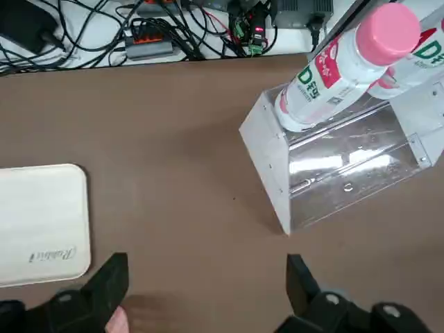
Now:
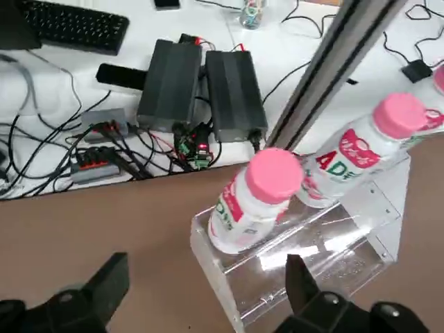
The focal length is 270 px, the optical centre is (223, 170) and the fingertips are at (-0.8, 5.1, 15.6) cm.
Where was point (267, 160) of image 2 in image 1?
[389, 15]
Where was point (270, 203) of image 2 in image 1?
[377, 64]
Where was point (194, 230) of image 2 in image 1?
[260, 107]
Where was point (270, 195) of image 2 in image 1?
[384, 54]
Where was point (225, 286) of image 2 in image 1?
[284, 161]
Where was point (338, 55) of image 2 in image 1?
out of view
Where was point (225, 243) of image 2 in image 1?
[294, 117]
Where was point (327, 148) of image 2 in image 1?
[428, 23]
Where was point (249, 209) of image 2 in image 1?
[348, 73]
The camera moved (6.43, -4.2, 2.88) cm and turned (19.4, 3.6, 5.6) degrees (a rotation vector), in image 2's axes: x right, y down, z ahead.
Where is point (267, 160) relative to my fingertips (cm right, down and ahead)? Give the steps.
Same point in image 1: (389, 15)
Lens distortion: small
Without the rotation = (389, 15) rotated by (-19.4, -3.6, -5.6) degrees = (339, 111)
Disparity in x = 339 - 267 = 72 px
Pixels from centre = 339 - 223 = 116 px
Depth = (focal length * move right - pixels from centre * move ahead) / disparity = (270 * 6.43 - 116 * 2.88) / 72 = (1736.1 - 334.08) / 72 = 1402.02 / 72 = 19.5 cm
Right of the camera = (x - centre x) * depth / focal length = (267 - 223) * 19.5 / 270 = 3.2 cm
Down from the camera = (y - centre y) * depth / focal length = (160 - 170) * 19.5 / 270 = -0.7 cm
From the fingertips = (right, down, depth) - fingertips = (3.2, -0.7, 19.5) - (-0.8, 5.1, 15.6) = (4.0, -5.8, 3.9) cm
Between the fingers? no
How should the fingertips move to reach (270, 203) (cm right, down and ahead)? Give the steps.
Same point in image 1: (377, 64)
Lens distortion: small
Without the rotation = (377, 64) rotated by (-19.4, -3.6, -5.6) degrees = (339, 150)
Disparity in x = 339 - 270 = 69 px
Pixels from centre = 339 - 223 = 116 px
Depth = (focal length * move right - pixels from centre * move ahead) / disparity = (270 * 6.43 - 116 * 2.88) / 69 = (1736.1 - 334.08) / 69 = 1402.02 / 69 = 20.3 cm
Right of the camera = (x - centre x) * depth / focal length = (270 - 223) * 20.3 / 270 = 3.5 cm
Down from the camera = (y - centre y) * depth / focal length = (203 - 170) * 20.3 / 270 = 2.5 cm
From the fingertips = (right, down, depth) - fingertips = (3.5, 2.5, 20.3) - (-0.8, 5.1, 15.6) = (4.3, -2.6, 4.7) cm
Between the fingers? no
